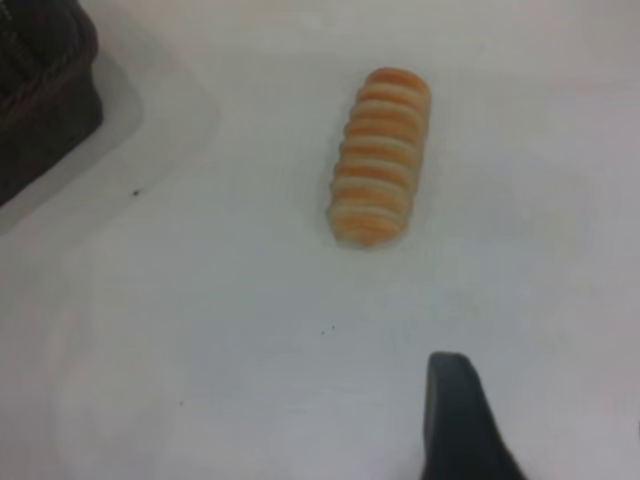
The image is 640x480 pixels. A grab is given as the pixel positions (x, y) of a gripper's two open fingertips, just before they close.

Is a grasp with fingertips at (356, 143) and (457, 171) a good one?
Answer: No

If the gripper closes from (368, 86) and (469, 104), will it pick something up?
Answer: No

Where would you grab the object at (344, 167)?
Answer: [[326, 153], [434, 170]]

